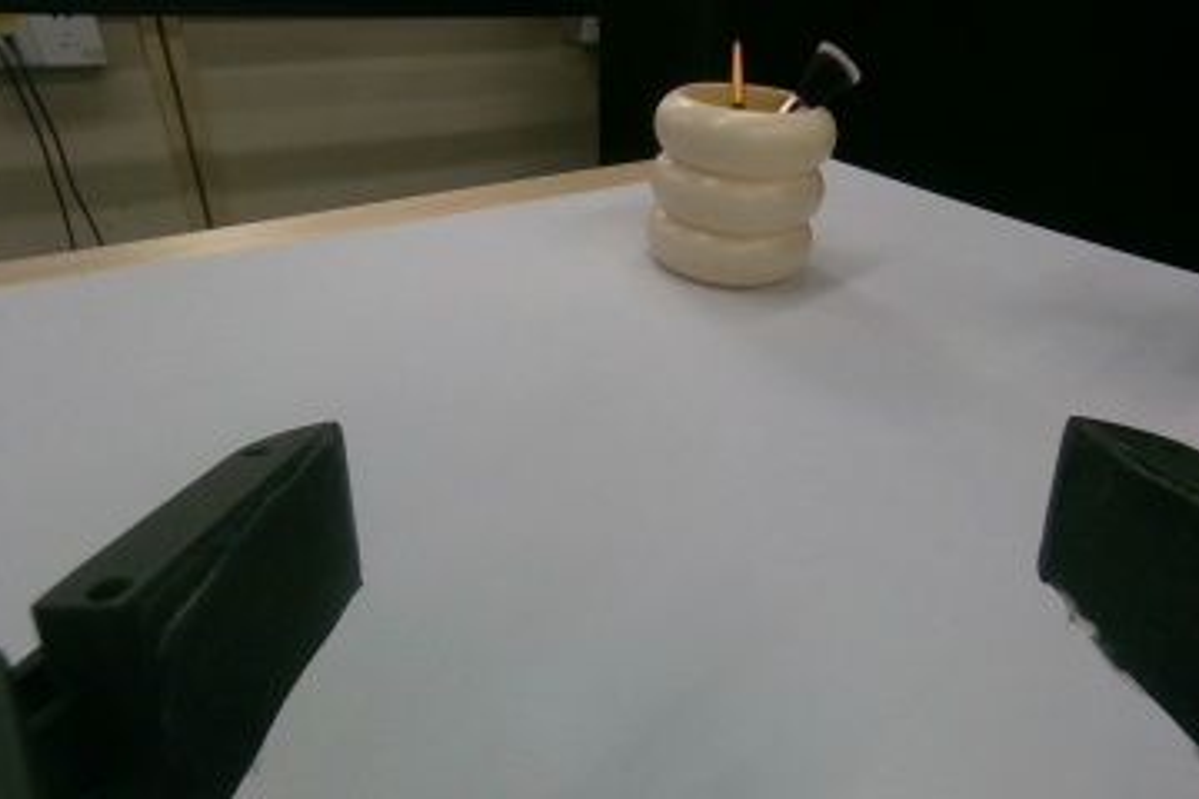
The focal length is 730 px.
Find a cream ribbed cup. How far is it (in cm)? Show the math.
Location: (737, 178)
Edge pixels: (738, 285), (745, 109)
Apparent size = √((745 - 738)² + (285 - 109)²) = 176 px
Actual size ≈ 9.4 cm
Depth = focal length × actual size / apparent size = 730 × 9.4 / 176 = 39.0 cm
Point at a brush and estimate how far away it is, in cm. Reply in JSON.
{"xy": [834, 74], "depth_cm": 38.3}
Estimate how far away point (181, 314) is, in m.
0.349
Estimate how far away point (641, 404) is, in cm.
31.5
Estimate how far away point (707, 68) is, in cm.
129.1
